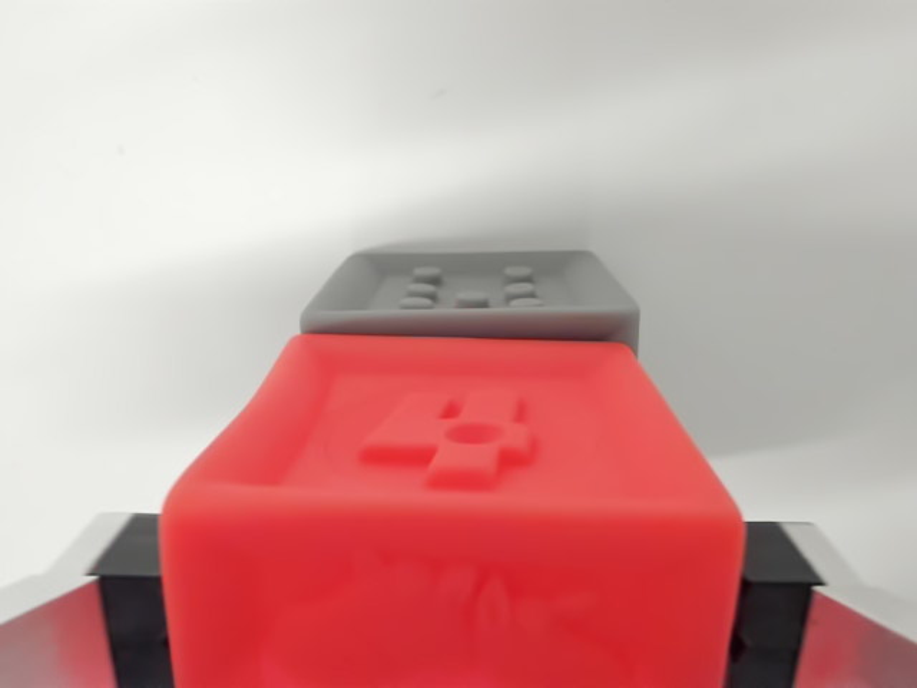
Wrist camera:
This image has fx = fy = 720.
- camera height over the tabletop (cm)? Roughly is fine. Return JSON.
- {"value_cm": 16}
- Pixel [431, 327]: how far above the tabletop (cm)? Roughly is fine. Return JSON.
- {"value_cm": 5}
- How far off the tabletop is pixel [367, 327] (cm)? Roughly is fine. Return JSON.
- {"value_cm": 5}
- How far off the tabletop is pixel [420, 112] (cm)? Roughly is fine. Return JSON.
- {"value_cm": 0}
